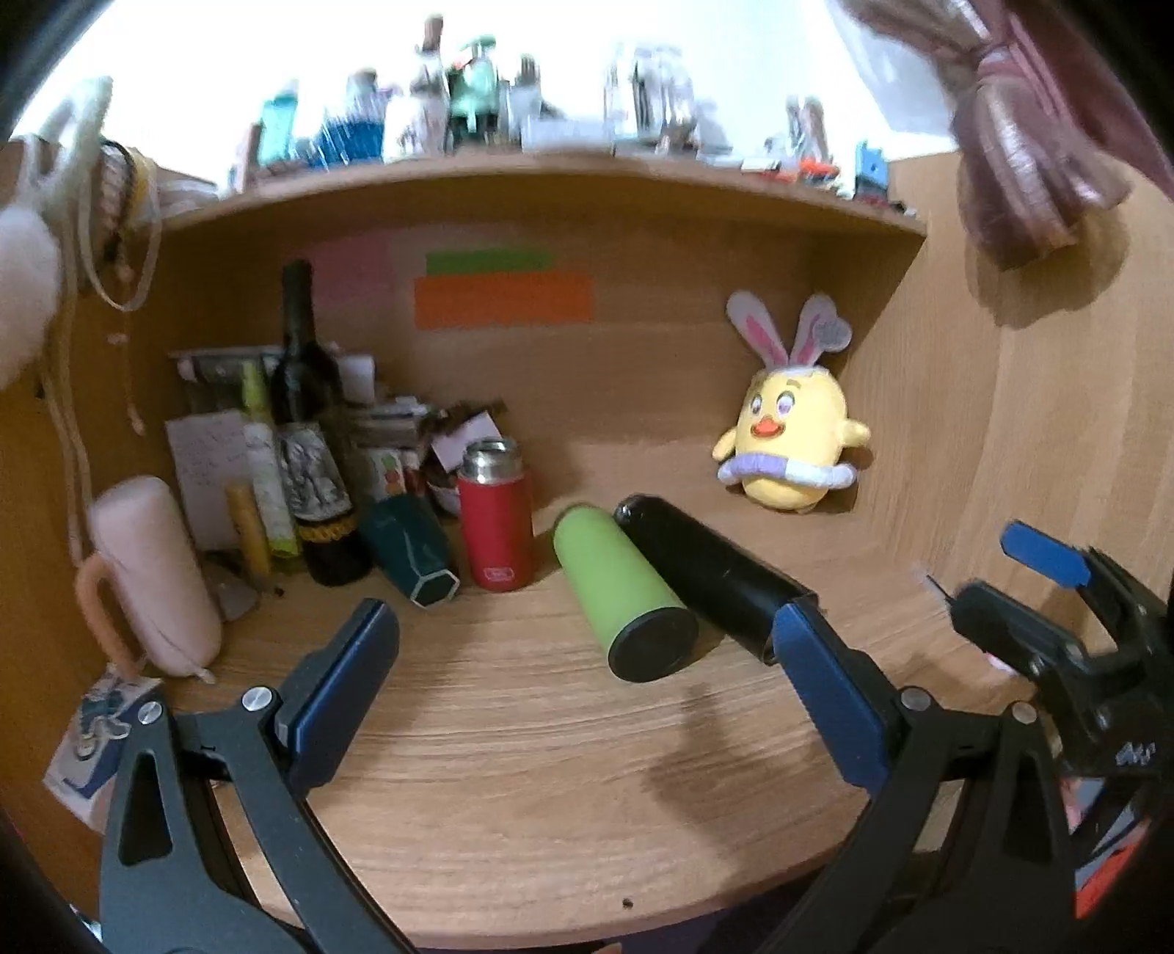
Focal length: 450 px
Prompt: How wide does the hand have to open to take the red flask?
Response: 6.0 cm.

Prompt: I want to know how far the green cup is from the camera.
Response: 27.1 cm.

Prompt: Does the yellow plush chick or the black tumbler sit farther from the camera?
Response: The yellow plush chick.

